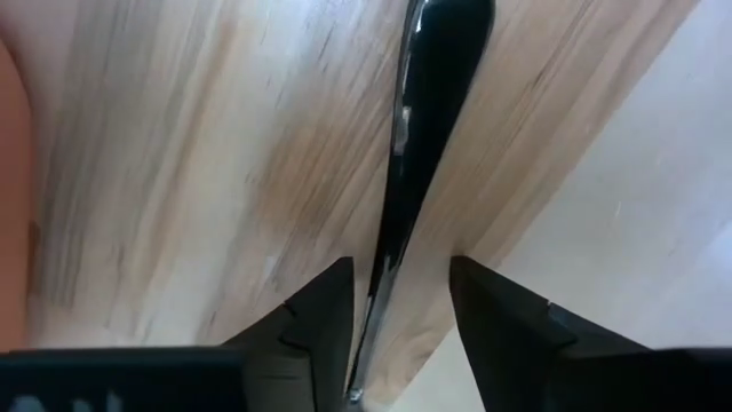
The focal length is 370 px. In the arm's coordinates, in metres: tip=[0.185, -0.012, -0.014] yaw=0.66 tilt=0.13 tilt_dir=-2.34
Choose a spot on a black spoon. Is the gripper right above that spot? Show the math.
Black spoon: at (448, 24)
Spot straight below the gripper: (404, 274)
Offset right in the image: about 0.009 m
Offset up in the image: about 0.067 m
Image right, in the arm's axes = (cos(yaw), sin(yaw)) = (cos(0.66), sin(0.66)) = (0.790, 0.613)
Image up, in the arm's axes = (-sin(yaw), cos(yaw)) = (-0.613, 0.790)
Move = offset right * image right + offset up * image up = 0.009 * (0.790, 0.613) + 0.067 * (-0.613, 0.790) = (-0.034, 0.058) m
New position = tip + move = (0.185, -0.012) + (-0.034, 0.058) = (0.151, 0.046) m
Distance to move = sqrt((-0.034)^2 + 0.058^2) = 0.067 m
Lined up (within 0.02 m)? 0.067 >= 0.02, so no
